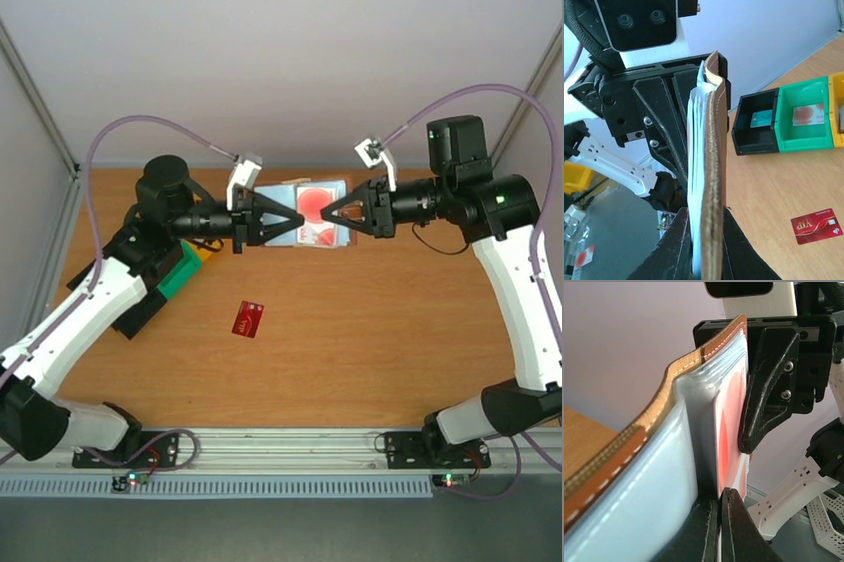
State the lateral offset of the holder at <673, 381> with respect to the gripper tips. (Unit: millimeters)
left: 16 mm
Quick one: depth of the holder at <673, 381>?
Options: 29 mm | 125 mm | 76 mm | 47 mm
76 mm
